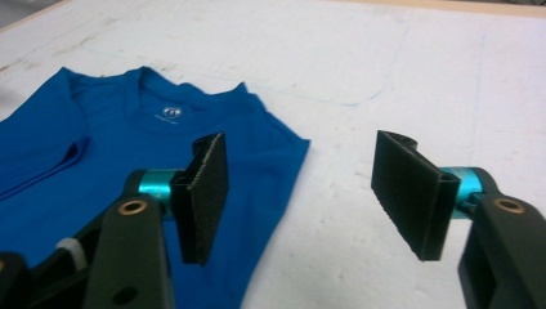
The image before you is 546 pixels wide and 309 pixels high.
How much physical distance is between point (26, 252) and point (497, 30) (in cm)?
44.6

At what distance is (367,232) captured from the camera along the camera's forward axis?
0.163 metres

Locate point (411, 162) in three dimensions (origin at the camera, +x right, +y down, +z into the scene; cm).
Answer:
(4.3, 0.2, 8.6)

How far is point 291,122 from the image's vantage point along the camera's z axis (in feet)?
0.754

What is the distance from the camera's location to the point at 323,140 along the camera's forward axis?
213mm

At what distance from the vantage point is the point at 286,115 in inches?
9.33

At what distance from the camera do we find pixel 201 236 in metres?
0.080

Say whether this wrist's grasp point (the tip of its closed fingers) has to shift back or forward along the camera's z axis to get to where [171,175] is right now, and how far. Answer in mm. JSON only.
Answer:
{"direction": "back", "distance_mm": 28}

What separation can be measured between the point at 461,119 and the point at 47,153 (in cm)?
33.8

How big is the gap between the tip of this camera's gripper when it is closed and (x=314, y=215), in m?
0.071

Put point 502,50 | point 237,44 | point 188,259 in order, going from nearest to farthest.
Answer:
point 188,259 < point 502,50 < point 237,44

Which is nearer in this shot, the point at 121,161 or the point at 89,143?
the point at 121,161

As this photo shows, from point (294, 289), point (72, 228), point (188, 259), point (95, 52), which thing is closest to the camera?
point (188, 259)

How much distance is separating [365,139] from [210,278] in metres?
0.142

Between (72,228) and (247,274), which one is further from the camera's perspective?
(72,228)

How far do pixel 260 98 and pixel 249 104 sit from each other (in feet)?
0.096

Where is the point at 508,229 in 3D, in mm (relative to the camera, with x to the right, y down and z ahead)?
(52, 16, 61)

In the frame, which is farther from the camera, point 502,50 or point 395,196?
point 502,50

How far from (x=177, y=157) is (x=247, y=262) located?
3.98 inches

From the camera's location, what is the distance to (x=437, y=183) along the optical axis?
0.074 meters

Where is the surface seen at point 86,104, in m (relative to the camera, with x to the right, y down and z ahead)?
(-0.187, -0.051, 0.280)

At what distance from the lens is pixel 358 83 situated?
0.254 m

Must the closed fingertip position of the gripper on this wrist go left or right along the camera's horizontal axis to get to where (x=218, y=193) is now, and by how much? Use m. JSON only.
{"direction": "left", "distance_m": 0.028}

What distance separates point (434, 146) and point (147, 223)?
19.7 cm

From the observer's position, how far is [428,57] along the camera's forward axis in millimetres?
267

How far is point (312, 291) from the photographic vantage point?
0.146 metres

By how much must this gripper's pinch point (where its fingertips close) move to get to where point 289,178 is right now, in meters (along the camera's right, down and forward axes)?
(0.003, 0.007, 0.077)
